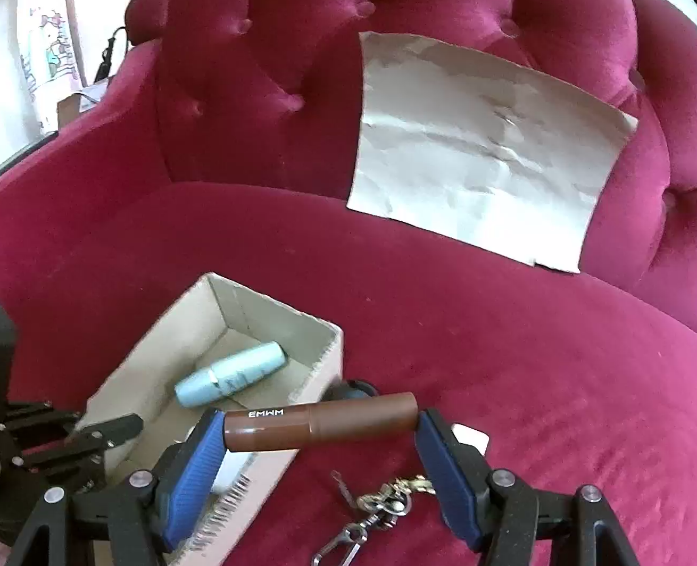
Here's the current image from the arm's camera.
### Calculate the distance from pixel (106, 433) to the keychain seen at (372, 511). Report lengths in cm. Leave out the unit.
18.5

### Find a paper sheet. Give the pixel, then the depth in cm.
(484, 155), 34.0 cm

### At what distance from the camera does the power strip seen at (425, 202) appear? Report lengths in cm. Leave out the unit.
no power strip in this image

